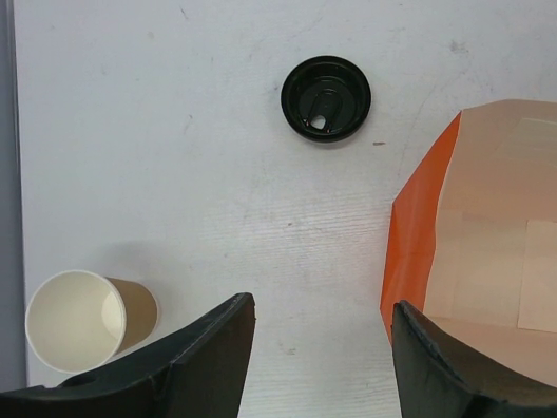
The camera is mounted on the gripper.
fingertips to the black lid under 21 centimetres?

no

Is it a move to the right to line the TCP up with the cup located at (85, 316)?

no

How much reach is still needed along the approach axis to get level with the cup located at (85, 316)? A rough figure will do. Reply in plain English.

Estimated 13 centimetres.

